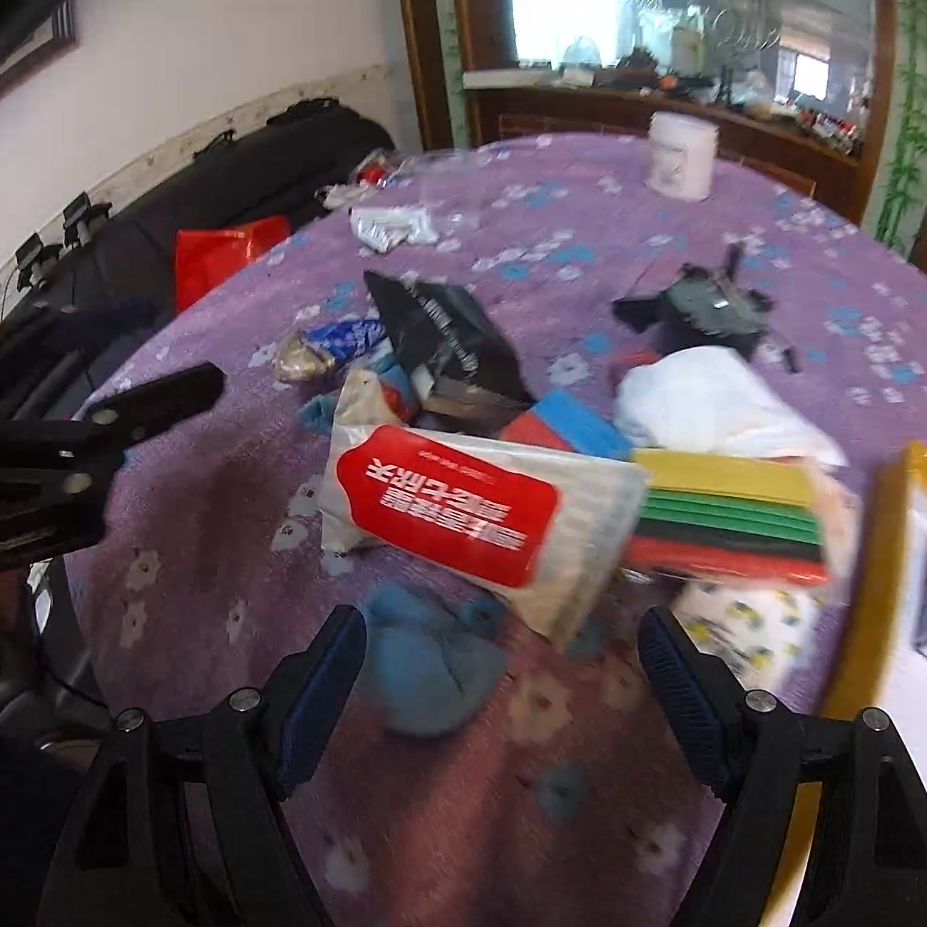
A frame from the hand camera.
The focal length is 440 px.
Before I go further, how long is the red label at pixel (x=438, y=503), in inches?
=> 3.1 in
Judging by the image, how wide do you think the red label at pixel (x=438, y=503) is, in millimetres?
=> 40 mm
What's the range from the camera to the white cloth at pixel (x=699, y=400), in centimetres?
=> 16.6 cm
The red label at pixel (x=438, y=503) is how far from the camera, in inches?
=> 6.0 in
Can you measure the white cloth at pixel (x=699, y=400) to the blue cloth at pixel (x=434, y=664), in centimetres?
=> 15.1 cm
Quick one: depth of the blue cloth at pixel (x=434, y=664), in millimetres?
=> 158 mm
